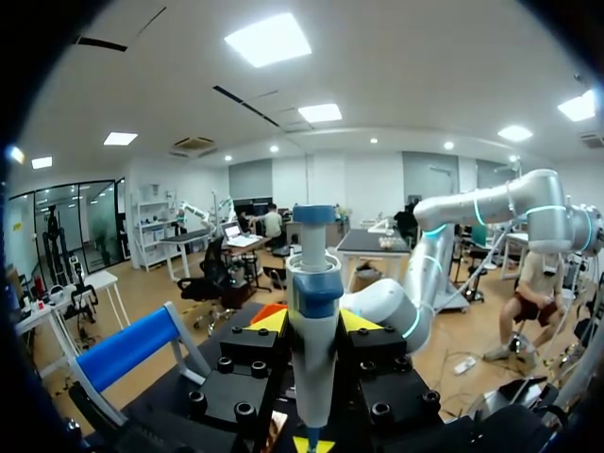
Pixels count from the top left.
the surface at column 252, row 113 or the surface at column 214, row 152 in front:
the surface at column 252, row 113
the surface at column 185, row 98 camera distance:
1.6 m
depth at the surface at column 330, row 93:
2.1 m
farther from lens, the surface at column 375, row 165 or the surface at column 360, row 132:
the surface at column 375, row 165
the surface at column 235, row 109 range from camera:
2.3 m
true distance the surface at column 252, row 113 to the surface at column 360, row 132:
2.1 m
